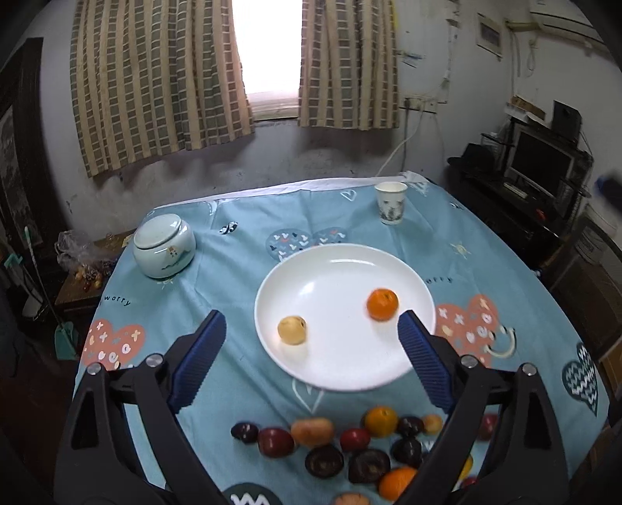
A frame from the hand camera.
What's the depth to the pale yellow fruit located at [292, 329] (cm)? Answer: 28.2 centimeters
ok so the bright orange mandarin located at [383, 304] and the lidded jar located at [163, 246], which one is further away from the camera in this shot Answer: the lidded jar
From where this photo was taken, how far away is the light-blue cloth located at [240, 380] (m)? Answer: 0.257 meters
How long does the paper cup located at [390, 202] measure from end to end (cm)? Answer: 9.7 centimeters
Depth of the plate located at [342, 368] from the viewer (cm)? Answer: 26.6 centimeters
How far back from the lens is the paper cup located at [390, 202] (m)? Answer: 0.483 meters
